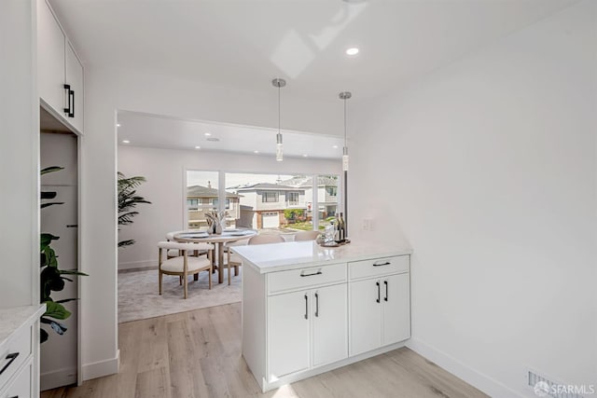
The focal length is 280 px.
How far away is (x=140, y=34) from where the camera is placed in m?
1.79

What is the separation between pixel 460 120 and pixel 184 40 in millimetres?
2022

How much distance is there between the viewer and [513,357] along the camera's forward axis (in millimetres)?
1781

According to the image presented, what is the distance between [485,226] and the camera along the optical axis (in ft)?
6.38

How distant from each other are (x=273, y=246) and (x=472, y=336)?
1.67m

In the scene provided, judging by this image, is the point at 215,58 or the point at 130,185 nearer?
the point at 215,58

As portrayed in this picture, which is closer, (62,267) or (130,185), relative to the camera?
(62,267)

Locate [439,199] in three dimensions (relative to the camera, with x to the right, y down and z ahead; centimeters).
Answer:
(113, 1, 226)

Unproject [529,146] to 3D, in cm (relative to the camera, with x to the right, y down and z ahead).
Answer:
(140, -32, 171)

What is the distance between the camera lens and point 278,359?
1.91 m

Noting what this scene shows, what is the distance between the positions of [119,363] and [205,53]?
251 centimetres

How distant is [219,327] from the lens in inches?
117

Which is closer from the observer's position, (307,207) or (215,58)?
(215,58)

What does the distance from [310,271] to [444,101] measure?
1686 millimetres

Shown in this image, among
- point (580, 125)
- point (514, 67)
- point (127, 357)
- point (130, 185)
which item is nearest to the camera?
point (580, 125)

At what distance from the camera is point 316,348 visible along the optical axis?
80.5 inches

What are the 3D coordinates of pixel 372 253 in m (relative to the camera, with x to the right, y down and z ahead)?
(0.61, 0.44, 2.32)

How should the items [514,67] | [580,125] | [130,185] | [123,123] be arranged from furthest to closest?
[130,185] → [123,123] → [514,67] → [580,125]

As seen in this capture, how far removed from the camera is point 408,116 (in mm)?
2523

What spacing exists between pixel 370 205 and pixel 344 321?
4.10ft

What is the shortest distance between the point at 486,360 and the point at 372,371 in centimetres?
79

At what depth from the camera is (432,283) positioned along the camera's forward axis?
7.62 ft

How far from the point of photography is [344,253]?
7.58 ft
